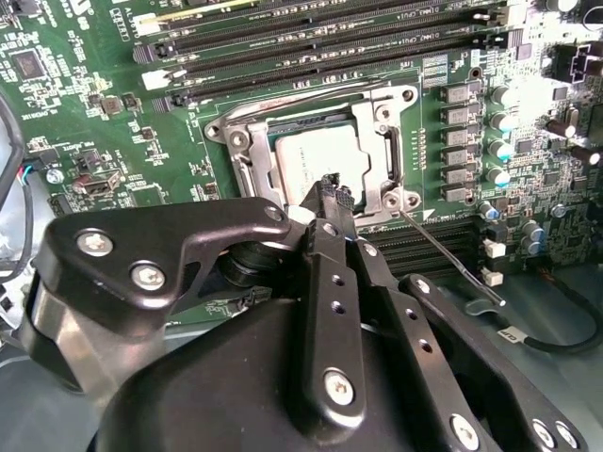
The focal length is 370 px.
Prompt: How far does the camera sit from the thin metal locking lever at (444, 253)?
A. 42.7 cm
B. 20.6 cm
C. 9.9 cm
Response: B

Prompt: How far does the camera sit from the cpu cover at (377, 104)?
A. 27.0 cm
B. 17.2 cm
Response: B

Prompt: How far does the camera sit from pixel (370, 138)?
A. 11.7 cm
B. 17.7 cm
C. 26.9 cm
D. 7.7 cm
Response: B

Prompt: How far does the camera sit from pixel (493, 81)?
A. 60.6 cm
B. 17.3 cm
C. 9.3 cm
D. 32.4 cm
Response: B

Prompt: How far does the camera sit from pixel (287, 332)?
A. 8.2 cm
B. 16.1 cm
C. 4.2 cm
Response: A

Prompt: How far does the camera sit from pixel (319, 418)?
A. 11.0 cm
B. 3.4 cm
C. 6.1 cm
Response: C

Prompt: Is pixel (448, 64) located more distant from the camera compared to pixel (155, 309)?
A. Yes
B. No
Response: A

Prompt: Report the depth value at pixel (594, 182).
A. 19.9 cm
B. 11.4 cm
C. 6.6 cm
Response: A

